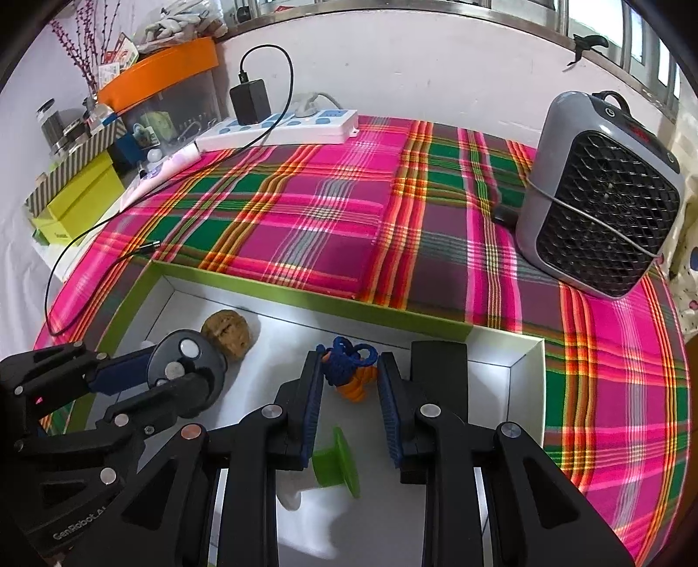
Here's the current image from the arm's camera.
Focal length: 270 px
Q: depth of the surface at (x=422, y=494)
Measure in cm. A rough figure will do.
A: 10 cm or so.
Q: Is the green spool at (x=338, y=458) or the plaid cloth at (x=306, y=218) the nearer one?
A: That's the green spool.
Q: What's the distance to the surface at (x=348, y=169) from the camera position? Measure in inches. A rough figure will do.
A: The camera is 10 in from the surface at (x=348, y=169).
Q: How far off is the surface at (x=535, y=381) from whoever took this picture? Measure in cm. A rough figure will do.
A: Somewhere near 9 cm.
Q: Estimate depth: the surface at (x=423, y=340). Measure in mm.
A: 124 mm or so.
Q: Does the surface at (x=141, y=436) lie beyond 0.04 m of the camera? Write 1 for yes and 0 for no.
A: 1
